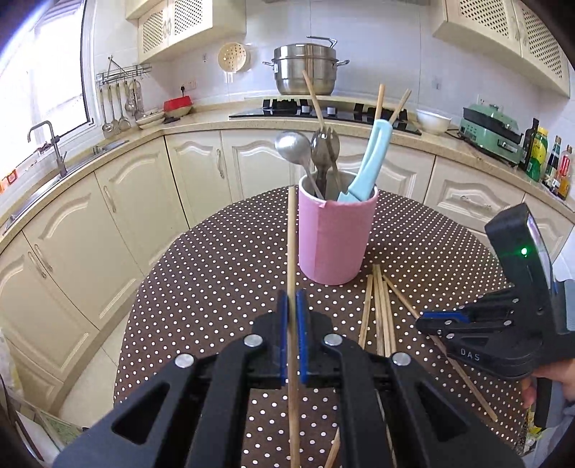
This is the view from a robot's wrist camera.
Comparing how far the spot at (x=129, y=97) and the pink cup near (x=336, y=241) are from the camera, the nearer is the pink cup near (x=336, y=241).
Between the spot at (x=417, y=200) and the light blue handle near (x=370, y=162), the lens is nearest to the light blue handle near (x=370, y=162).
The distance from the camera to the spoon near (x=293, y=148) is 22.4 centimetres.
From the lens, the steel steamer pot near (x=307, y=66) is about 69.6 centimetres away.
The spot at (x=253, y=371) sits 6.3 centimetres from the camera.
